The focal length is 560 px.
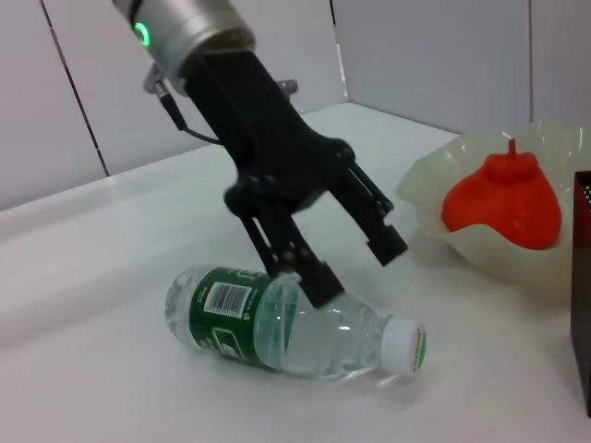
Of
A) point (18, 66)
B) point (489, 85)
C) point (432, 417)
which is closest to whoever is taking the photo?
point (432, 417)

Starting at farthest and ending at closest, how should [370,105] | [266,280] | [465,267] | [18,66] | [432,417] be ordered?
[370,105]
[18,66]
[465,267]
[266,280]
[432,417]

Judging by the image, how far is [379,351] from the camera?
0.32 meters

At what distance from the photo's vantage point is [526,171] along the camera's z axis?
16.53 inches

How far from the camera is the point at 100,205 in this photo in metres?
0.72

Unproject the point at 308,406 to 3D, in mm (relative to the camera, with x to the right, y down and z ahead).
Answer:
(4, 111, 339)

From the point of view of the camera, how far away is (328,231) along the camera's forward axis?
535 millimetres

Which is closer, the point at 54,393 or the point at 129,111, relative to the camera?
the point at 54,393

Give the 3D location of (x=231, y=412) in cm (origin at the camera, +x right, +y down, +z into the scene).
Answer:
(-4.3, 11.7, 34.8)

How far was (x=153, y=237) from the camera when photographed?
1.963ft

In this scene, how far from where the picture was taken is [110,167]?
2.725ft

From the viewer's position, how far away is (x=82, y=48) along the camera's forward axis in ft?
2.49

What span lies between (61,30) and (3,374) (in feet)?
1.61

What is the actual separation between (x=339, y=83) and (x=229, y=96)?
637 millimetres

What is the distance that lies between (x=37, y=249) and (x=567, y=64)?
57.6 cm

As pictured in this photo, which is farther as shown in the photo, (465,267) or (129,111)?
(129,111)

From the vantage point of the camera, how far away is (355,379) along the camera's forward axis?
1.153ft

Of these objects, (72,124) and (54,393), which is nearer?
(54,393)

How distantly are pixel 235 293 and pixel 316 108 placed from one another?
0.61 metres

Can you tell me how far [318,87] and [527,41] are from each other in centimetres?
41.2

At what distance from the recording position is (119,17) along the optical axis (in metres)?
0.76

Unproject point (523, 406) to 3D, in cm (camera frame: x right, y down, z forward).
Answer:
(12.1, 10.1, 30.9)

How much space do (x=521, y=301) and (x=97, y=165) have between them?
639mm
